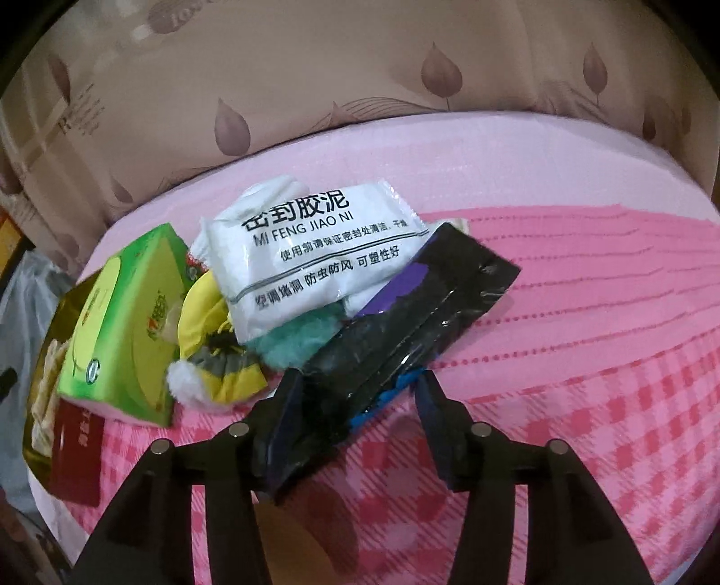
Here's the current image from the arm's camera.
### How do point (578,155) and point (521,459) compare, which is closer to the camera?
Point (521,459)

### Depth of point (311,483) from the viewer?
~4.3 inches

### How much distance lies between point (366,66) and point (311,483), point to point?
~15.1 inches

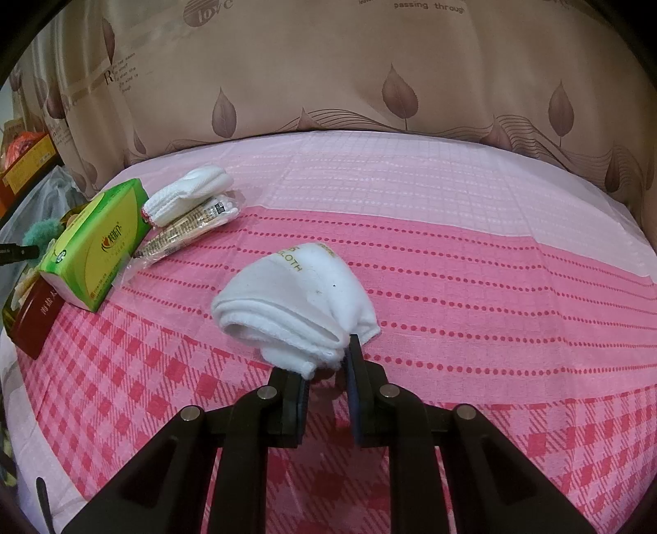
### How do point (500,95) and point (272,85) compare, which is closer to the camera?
Point (500,95)

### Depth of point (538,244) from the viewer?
~6.3 inches

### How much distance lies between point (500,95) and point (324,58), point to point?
~9.6 inches

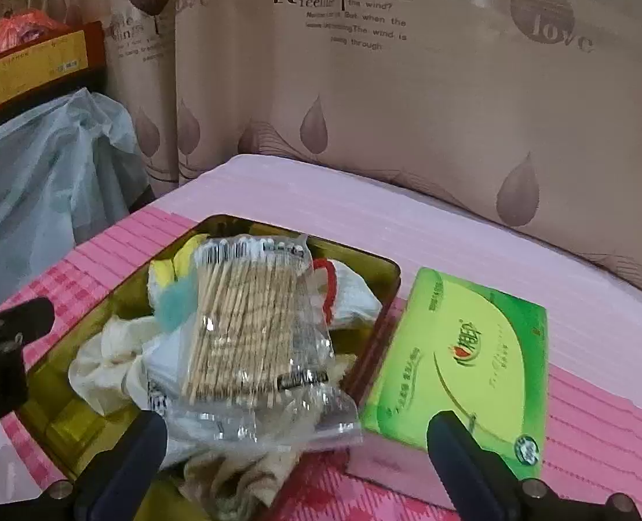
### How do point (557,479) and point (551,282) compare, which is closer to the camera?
Point (557,479)

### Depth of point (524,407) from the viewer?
~6.1 inches

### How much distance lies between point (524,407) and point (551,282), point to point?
~9.5 inches

